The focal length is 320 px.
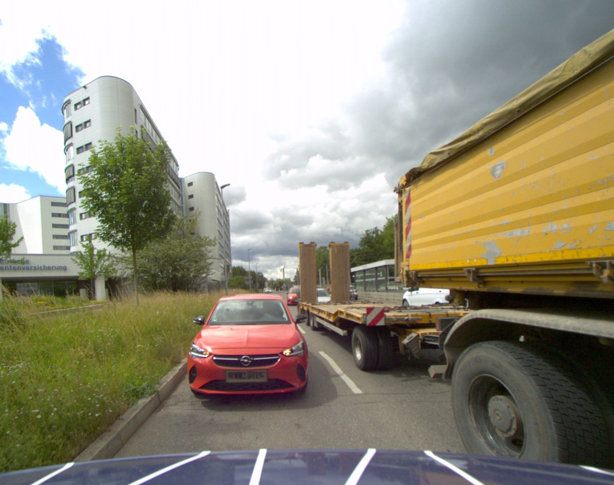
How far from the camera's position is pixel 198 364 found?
375cm

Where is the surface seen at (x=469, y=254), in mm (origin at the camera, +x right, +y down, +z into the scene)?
(1181, 111, 2581)

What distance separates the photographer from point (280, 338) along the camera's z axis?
4605 mm

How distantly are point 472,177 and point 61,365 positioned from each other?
5.57 m

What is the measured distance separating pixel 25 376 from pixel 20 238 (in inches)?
641

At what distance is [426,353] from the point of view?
476 centimetres

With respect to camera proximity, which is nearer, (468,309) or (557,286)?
(557,286)

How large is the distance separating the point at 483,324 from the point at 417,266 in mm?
766

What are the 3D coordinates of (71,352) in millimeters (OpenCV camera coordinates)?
(-4343, 1989, 5193)

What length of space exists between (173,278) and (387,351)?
53.3 ft

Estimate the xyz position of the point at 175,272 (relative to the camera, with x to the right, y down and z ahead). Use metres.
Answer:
(-7.99, 1.82, 18.54)

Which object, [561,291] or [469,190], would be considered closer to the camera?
[561,291]

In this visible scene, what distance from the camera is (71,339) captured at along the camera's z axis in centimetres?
532

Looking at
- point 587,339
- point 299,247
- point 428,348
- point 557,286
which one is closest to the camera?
point 557,286

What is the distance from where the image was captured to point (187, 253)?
1880 centimetres

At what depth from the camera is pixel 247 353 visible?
13.0 ft

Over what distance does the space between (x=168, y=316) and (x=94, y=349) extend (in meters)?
2.49

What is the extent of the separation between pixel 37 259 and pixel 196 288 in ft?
79.1

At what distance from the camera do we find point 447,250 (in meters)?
2.89

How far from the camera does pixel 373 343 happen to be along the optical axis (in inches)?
213

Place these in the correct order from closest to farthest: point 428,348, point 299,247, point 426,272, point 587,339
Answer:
point 587,339
point 426,272
point 428,348
point 299,247

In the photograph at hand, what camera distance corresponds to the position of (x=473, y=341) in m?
2.54

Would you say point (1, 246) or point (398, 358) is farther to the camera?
point (1, 246)
